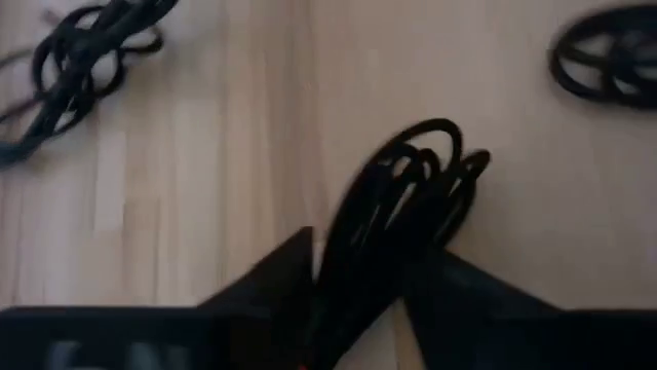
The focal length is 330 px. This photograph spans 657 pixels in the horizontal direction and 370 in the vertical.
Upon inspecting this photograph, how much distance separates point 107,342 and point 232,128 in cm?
13.6

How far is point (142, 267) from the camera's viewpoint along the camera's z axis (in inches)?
6.66

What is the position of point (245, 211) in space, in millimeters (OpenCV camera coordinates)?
(-39, 10, 151)

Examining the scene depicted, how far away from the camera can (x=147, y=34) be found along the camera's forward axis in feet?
0.621

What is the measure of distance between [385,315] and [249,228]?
7.0 centimetres

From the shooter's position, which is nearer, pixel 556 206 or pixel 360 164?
pixel 556 206

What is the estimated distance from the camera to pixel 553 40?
0.113 metres

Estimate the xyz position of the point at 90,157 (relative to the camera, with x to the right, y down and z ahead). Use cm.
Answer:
(-14.3, -1.8, 19.6)

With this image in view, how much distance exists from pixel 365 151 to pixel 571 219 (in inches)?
2.88

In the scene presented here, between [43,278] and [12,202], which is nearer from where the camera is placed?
[43,278]

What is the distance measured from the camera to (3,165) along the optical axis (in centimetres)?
21.5

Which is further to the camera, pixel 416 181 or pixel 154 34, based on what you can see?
pixel 154 34

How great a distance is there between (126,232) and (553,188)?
0.644 ft

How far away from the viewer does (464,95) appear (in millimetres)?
122

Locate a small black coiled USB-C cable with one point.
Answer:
(406, 195)

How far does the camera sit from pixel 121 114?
0.191 m

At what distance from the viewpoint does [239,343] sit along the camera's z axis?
1.54 inches

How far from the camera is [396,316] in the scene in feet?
0.370
